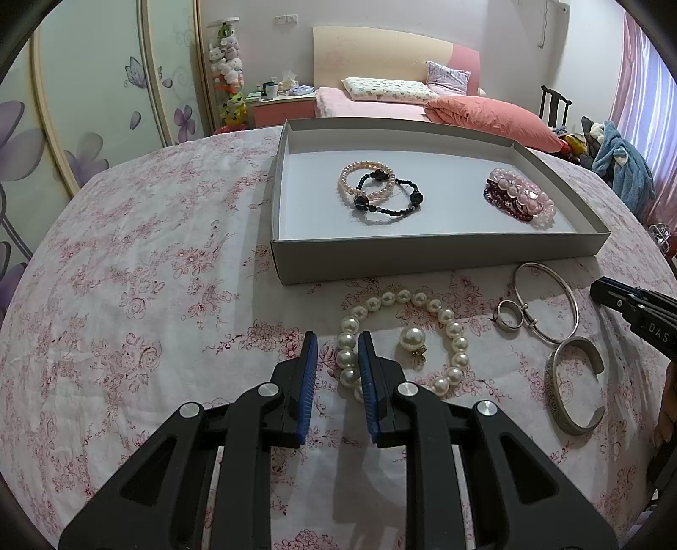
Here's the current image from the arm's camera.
Q: Am I right that point (332, 325) is closer to the camera than the bed @ (381, 106), or not? (Y/N)
A: Y
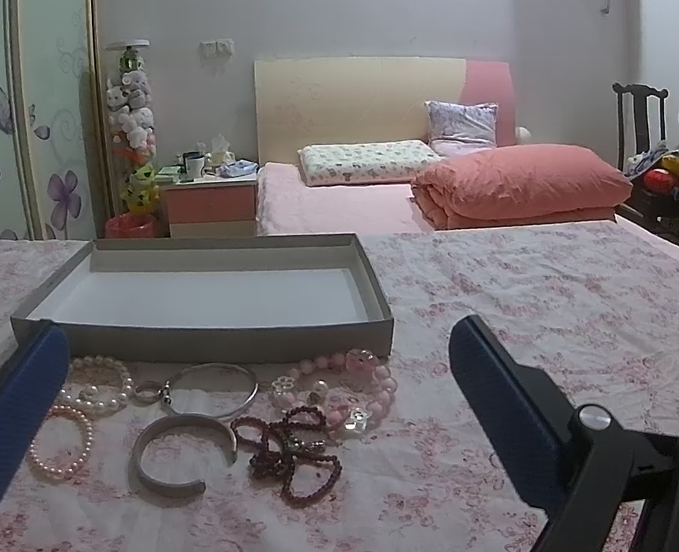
Q: Am I right that the bed @ (413, 188) is closer to the camera than the nightstand @ (208, 207), or not? (Y/N)
A: Y
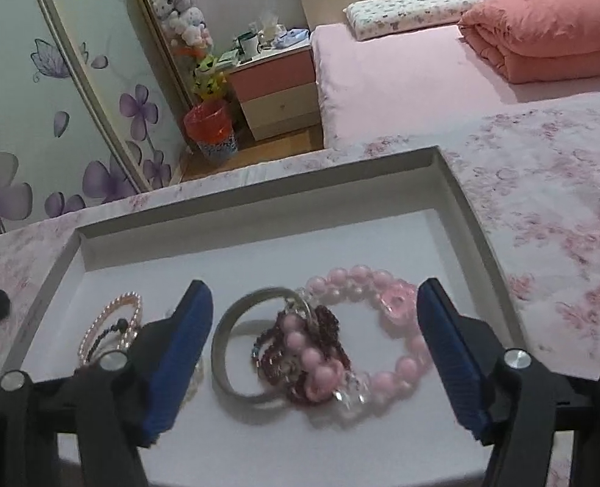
Q: Am I right that the white tray @ (257, 236) is closer to the camera than point (89, 162), or not? (Y/N)
A: Y
